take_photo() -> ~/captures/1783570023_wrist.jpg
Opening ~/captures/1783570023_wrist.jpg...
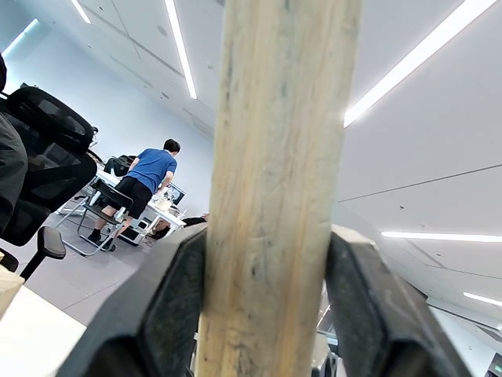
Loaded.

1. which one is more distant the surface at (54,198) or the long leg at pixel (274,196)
The surface at (54,198).
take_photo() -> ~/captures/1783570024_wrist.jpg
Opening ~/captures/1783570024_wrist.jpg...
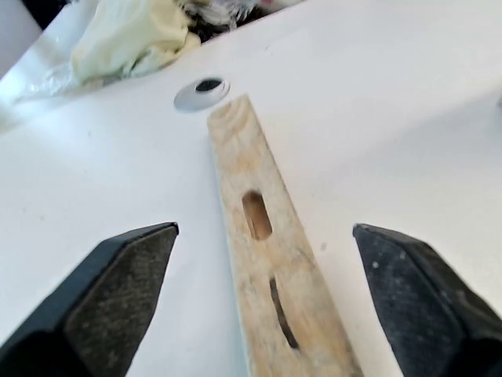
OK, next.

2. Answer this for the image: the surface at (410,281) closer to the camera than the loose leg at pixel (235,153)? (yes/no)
Yes.
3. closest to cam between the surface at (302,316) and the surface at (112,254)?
The surface at (112,254).
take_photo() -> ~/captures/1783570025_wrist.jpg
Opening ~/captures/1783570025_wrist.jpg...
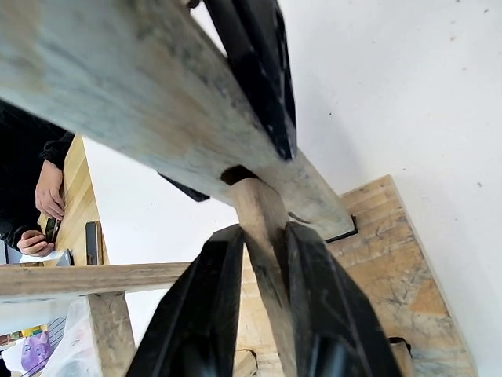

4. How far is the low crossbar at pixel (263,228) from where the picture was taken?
0.090 m.
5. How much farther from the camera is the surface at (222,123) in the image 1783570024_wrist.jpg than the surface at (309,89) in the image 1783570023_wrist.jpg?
0.085 m.
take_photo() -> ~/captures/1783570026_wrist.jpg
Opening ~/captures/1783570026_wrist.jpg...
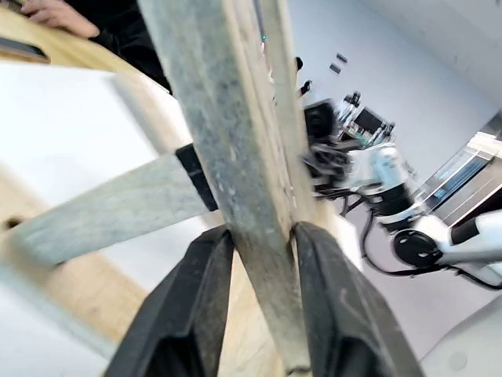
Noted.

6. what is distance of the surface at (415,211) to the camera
0.351 m.
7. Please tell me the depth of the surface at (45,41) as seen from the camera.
0.486 m.
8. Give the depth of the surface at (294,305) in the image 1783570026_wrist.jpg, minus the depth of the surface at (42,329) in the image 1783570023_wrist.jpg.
-0.296 m.
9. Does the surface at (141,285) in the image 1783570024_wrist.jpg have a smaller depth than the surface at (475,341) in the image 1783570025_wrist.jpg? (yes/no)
Yes.
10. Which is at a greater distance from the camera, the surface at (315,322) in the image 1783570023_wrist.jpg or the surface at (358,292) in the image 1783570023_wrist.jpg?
The surface at (315,322) in the image 1783570023_wrist.jpg.
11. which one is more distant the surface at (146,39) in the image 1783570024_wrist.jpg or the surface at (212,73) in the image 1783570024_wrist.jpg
The surface at (146,39) in the image 1783570024_wrist.jpg.
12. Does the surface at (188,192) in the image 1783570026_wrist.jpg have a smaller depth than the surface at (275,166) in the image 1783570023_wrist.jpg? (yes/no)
No.
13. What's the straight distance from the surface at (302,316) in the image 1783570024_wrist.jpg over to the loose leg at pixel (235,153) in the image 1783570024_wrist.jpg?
0.093 m.
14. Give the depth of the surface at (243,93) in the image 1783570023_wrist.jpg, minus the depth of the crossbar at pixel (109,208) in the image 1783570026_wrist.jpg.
-0.038 m.
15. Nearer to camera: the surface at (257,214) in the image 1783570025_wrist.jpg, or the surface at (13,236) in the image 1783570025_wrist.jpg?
The surface at (257,214) in the image 1783570025_wrist.jpg.
